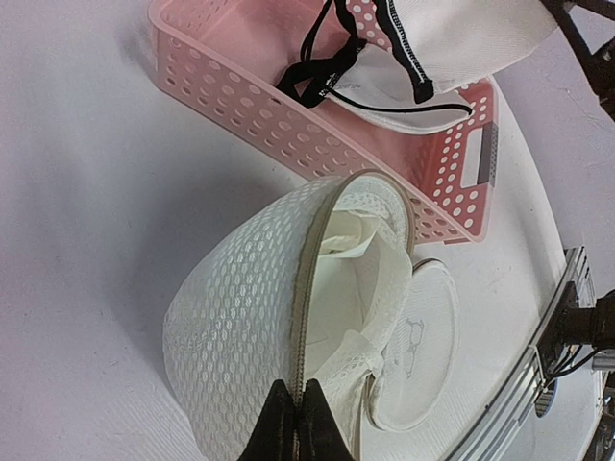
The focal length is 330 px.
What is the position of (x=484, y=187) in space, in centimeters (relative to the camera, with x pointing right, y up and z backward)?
(16.1, 3.3, -25.4)

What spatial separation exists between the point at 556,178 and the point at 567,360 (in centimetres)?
33.3

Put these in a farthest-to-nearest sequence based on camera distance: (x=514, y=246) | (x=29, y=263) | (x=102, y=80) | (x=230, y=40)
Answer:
(x=514, y=246), (x=230, y=40), (x=102, y=80), (x=29, y=263)

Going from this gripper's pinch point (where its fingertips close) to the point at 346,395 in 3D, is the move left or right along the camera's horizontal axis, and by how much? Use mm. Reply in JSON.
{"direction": "right", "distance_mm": 29}

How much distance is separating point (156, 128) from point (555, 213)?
0.673 metres

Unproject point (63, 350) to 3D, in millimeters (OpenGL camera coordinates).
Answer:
(-159, -84, -171)

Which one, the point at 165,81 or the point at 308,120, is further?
the point at 165,81

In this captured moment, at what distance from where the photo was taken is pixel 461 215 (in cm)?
26.2

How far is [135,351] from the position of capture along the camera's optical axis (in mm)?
193

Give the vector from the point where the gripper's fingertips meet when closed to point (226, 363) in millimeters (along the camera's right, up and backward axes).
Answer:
(-25, 4, -15)

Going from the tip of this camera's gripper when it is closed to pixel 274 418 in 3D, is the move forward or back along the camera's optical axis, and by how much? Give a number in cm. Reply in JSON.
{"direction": "back", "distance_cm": 2.3}

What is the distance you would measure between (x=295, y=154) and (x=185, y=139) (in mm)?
84

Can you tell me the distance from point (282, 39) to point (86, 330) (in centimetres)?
30.2

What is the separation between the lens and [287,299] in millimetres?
91

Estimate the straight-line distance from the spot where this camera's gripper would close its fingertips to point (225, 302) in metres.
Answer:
0.041

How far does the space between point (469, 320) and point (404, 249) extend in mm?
236

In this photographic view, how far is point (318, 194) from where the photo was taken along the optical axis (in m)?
0.115

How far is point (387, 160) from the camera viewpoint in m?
0.316

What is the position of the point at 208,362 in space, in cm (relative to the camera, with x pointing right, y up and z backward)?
(-3.5, -5.3, -11.6)

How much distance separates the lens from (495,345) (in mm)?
352

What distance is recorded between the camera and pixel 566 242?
1.665 ft

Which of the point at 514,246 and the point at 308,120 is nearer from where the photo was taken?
the point at 308,120

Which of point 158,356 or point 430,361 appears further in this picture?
point 430,361

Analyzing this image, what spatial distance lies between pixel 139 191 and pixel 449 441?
40.4 centimetres

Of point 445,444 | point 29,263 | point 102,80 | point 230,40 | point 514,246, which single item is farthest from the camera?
point 514,246

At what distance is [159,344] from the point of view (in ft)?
0.659

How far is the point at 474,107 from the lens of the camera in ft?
1.033
